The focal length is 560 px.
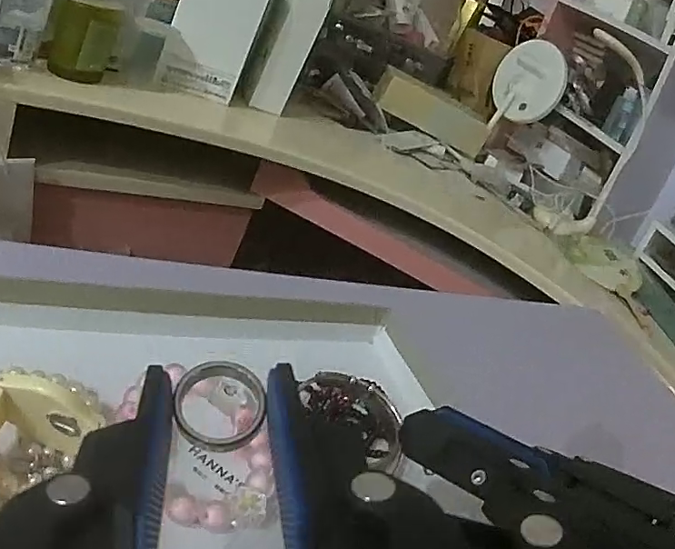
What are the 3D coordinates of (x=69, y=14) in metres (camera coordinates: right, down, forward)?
(-0.286, -0.290, 0.517)

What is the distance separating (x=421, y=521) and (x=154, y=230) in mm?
677

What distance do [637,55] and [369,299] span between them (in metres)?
0.800

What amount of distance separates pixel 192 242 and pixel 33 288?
0.507 meters

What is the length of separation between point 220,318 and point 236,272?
7.4 centimetres

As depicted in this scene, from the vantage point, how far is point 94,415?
0.186 meters

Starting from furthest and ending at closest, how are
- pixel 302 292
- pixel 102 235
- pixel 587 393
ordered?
pixel 102 235
pixel 587 393
pixel 302 292

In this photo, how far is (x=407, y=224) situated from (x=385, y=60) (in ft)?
1.289

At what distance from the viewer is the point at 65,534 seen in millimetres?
63

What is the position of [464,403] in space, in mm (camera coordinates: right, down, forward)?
(89, 87, 369)

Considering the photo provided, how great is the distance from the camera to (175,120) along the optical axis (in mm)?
601

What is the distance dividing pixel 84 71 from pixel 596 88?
35.13 inches

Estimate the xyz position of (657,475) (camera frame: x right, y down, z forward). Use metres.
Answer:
(0.286, 0.172, 0.405)

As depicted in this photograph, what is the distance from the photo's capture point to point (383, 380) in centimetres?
34.5

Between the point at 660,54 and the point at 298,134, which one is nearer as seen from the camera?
the point at 298,134

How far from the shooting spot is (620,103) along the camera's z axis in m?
0.882

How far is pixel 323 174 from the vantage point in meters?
0.692

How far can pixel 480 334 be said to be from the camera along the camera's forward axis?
0.459 m

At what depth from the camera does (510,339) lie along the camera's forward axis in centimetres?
47.9

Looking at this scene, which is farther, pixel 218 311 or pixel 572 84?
pixel 572 84

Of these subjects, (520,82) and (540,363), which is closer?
(540,363)

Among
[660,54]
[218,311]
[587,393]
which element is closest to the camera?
[218,311]

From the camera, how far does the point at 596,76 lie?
98.7cm
